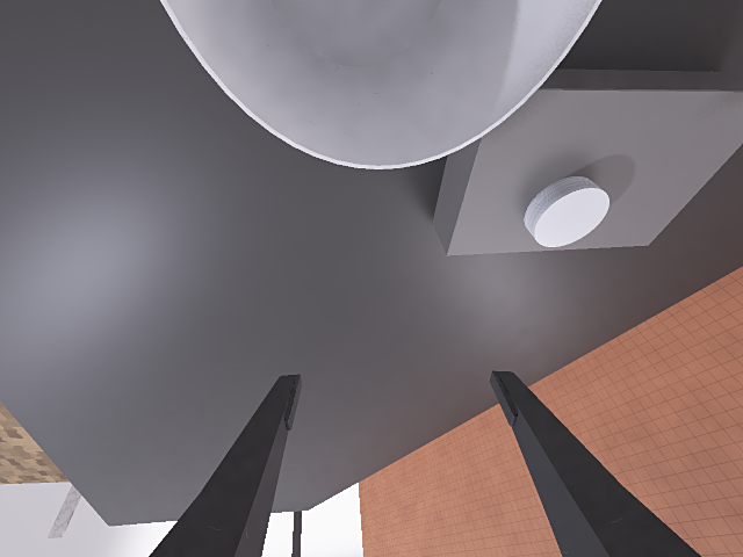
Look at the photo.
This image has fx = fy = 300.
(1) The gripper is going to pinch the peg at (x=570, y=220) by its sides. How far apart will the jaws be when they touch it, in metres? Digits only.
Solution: 0.038
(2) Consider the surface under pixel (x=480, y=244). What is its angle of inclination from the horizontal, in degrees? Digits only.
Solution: 0
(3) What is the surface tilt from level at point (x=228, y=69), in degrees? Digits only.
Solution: 90
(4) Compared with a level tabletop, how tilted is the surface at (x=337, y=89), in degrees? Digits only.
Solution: 85
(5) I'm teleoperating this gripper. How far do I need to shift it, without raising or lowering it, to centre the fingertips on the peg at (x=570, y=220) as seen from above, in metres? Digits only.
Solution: 0.108
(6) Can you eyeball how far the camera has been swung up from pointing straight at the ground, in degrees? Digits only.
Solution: 47
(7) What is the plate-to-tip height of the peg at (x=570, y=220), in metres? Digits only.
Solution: 0.012
